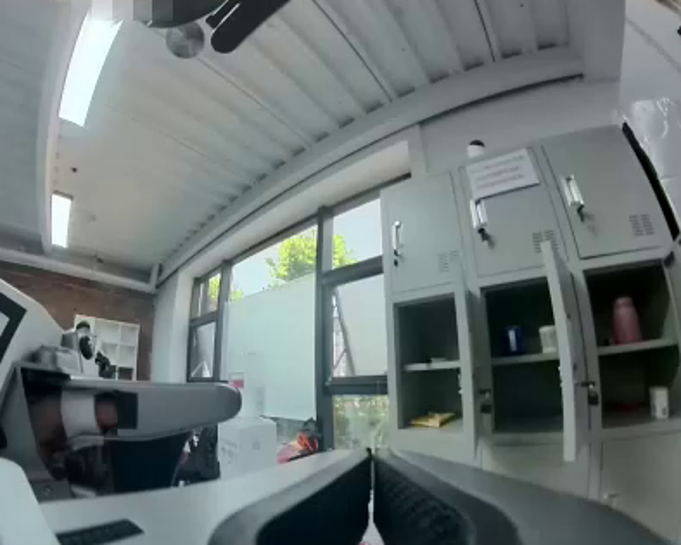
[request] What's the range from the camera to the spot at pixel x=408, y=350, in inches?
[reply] 34.0
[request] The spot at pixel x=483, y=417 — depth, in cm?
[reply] 56.7
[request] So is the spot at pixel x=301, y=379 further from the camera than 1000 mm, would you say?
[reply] Yes.
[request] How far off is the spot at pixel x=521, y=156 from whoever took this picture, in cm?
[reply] 72.9
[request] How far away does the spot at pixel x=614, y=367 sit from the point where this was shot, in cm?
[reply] 61.0
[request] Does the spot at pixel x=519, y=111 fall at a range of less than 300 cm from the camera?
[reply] Yes.
